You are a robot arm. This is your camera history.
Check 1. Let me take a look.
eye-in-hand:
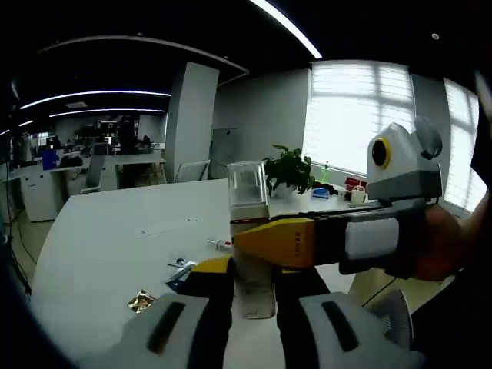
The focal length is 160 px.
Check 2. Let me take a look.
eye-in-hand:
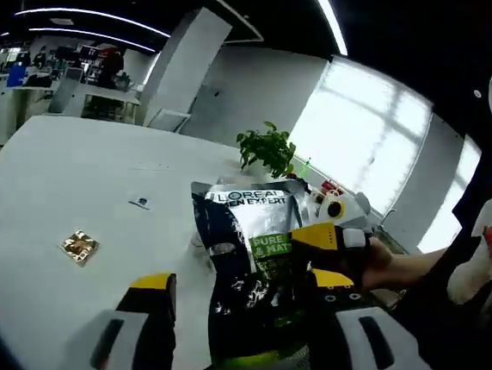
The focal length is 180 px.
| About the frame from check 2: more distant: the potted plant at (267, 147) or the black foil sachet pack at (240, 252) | The potted plant. |
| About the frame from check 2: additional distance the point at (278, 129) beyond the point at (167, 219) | 88.6 inches. |
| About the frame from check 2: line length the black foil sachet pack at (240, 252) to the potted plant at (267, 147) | 36.8 inches. |
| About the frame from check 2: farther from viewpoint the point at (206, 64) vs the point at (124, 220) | The point at (206, 64). |
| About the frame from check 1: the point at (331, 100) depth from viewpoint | 80.5 inches. |
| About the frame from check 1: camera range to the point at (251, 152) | 125.4 inches. |
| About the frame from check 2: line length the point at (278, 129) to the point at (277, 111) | 11.9 inches. |
